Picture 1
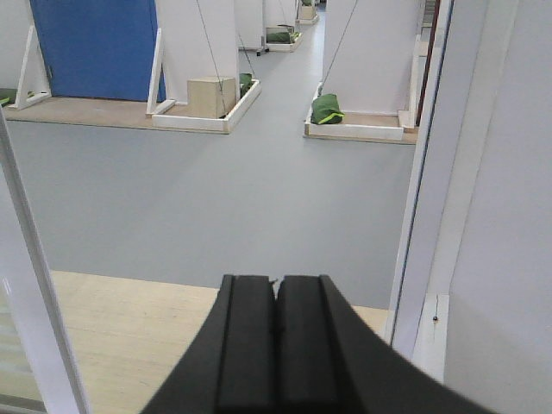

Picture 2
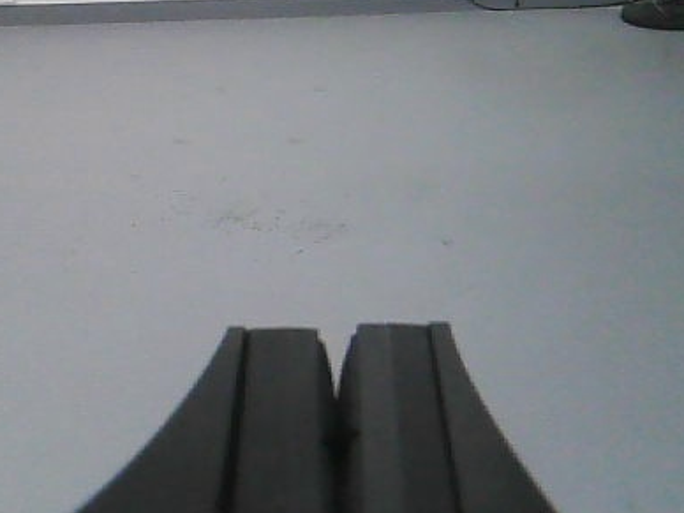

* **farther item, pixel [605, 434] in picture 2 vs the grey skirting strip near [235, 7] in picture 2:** the grey skirting strip near [235, 7] in picture 2
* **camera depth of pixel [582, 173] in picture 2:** 2.22 m
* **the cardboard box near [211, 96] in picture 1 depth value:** 2.79 m
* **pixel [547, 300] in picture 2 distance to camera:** 1.74 m
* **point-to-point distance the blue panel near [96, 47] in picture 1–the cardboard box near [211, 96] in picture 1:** 1.13 m
